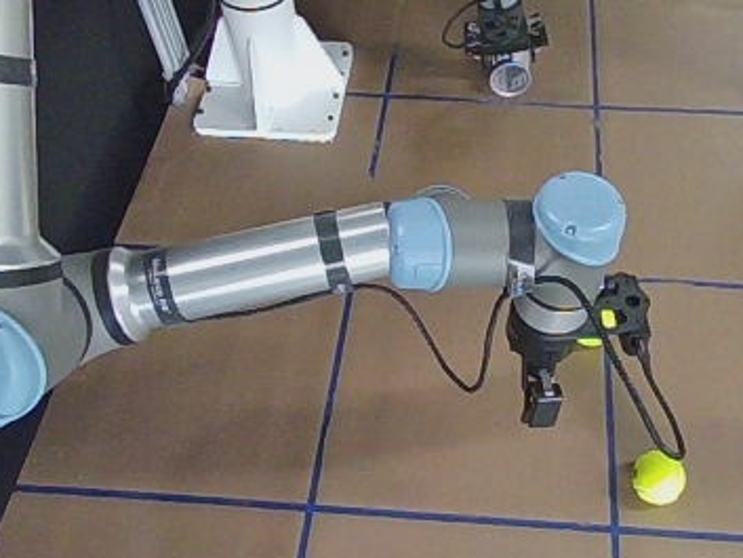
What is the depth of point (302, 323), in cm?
118.7
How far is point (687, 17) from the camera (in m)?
1.62
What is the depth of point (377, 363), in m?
1.15
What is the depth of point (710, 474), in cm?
104.8
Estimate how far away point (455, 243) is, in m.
0.62
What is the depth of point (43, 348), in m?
0.60
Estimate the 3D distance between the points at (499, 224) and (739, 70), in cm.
110.0
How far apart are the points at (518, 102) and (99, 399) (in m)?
0.89
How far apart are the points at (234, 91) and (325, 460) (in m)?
0.76
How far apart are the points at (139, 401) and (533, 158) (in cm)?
76.0
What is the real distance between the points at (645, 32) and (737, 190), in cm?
44.2
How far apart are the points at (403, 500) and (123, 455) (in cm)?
39.0
